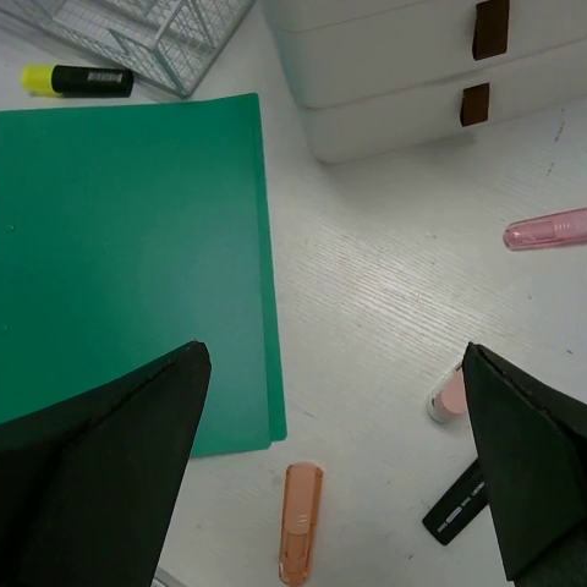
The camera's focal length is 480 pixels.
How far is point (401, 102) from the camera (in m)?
0.36
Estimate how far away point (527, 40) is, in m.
0.33
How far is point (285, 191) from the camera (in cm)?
42.3
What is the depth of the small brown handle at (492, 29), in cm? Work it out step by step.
True size ≈ 2.0 cm
Endpoints: (476, 29), (507, 30)
Size in the image = √((507 - 476)² + (30 - 29)²) = 31 px
Distance = focal length · true size / size in the image = 480 · 2.0 / 31 = 31.0 cm
